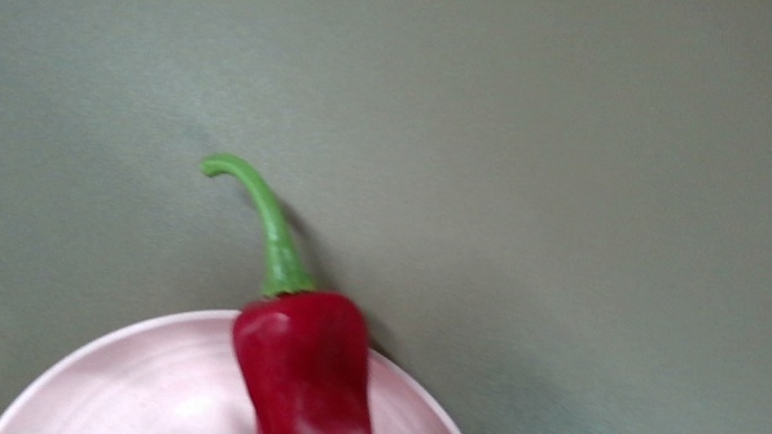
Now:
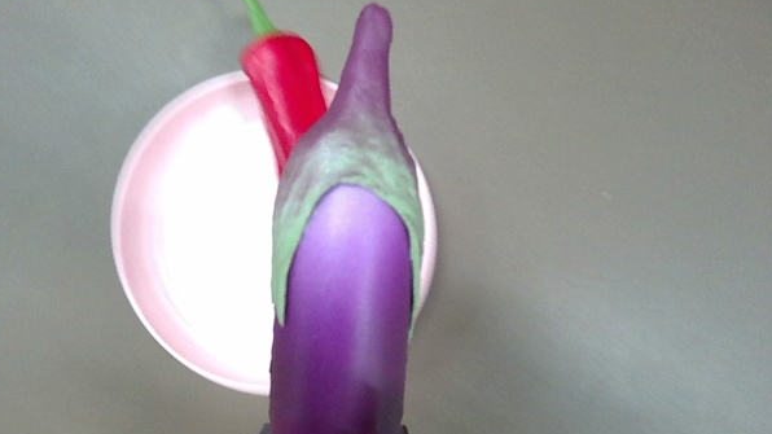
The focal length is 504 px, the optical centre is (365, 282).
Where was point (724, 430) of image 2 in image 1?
out of view
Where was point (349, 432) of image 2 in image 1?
moved
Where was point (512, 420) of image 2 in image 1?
out of view
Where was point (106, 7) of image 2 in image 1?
[31, 133]
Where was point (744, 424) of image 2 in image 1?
out of view
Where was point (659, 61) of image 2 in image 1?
out of view
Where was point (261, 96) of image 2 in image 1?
[254, 401]
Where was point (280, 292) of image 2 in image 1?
moved
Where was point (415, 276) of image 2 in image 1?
moved
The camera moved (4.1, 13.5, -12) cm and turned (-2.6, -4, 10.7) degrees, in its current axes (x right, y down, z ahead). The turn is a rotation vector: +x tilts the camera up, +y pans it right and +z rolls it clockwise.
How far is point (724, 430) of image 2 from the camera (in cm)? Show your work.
Same point in image 1: out of view, so can't triangulate
Depth: about 34.6 cm
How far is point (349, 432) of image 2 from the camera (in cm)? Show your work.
Same point in image 1: it moved, so can't triangulate
Depth: about 11.4 cm
